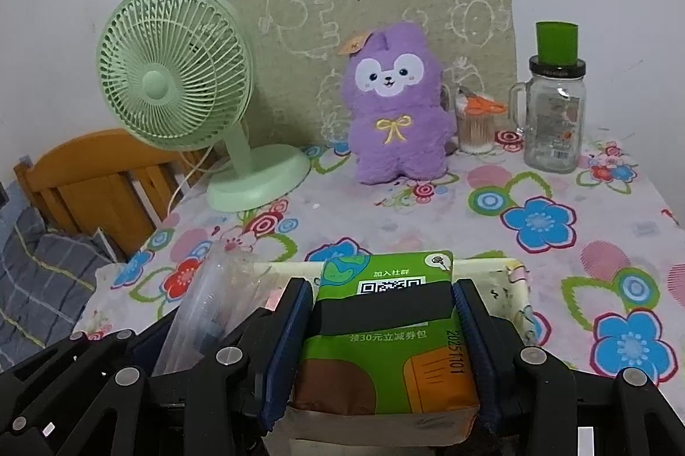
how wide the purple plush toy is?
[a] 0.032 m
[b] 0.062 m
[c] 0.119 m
c
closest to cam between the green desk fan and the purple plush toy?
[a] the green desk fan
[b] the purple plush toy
a
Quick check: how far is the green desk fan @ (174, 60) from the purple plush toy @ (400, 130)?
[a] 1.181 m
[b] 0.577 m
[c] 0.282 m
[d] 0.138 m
c
